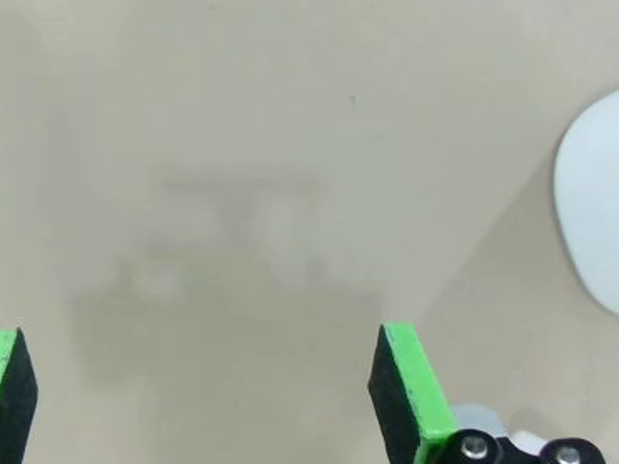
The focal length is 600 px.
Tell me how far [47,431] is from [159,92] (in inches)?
7.55

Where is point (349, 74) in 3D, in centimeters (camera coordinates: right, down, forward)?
(2.2, -8.2, 31.1)

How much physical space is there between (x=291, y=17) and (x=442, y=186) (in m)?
0.120

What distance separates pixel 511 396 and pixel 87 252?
0.802 feet

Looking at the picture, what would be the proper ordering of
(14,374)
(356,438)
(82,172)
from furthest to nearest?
(356,438), (82,172), (14,374)

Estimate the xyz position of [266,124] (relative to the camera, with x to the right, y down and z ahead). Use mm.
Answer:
(-22, -55, 306)

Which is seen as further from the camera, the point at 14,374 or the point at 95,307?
the point at 95,307

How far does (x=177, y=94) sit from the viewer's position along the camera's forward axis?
0.300 metres

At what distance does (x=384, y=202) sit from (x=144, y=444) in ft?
0.591

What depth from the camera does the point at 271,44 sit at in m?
0.305

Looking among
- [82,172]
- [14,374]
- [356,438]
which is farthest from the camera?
[356,438]

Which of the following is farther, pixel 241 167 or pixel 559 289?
pixel 559 289

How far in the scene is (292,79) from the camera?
1.008ft

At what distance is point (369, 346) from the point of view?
31.5 centimetres

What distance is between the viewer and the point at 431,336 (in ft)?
1.047

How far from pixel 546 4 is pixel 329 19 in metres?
0.133

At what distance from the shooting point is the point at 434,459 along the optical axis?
105mm

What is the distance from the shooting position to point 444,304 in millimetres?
320

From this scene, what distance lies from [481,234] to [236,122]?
0.143 meters

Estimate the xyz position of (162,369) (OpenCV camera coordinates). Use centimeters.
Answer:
(-7.5, 7.2, 30.3)

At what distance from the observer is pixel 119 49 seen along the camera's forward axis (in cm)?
29.6

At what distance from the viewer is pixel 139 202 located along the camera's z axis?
0.300 meters
